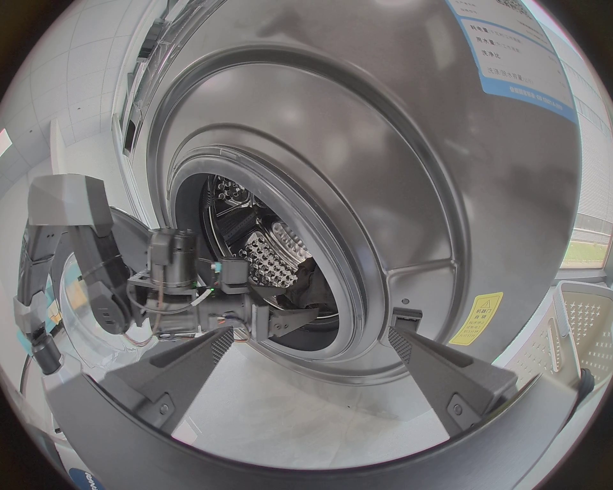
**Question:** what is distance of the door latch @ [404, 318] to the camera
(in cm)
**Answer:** ~10.3 centimeters

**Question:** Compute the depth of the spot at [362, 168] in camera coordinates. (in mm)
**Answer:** ~70 millimeters

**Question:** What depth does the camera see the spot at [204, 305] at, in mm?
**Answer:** ~163 millimeters

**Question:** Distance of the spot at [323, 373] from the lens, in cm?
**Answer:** ~24.4 centimeters

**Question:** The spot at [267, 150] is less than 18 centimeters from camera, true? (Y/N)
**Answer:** Y

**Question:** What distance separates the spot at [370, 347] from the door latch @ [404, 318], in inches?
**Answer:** ~2.4 inches

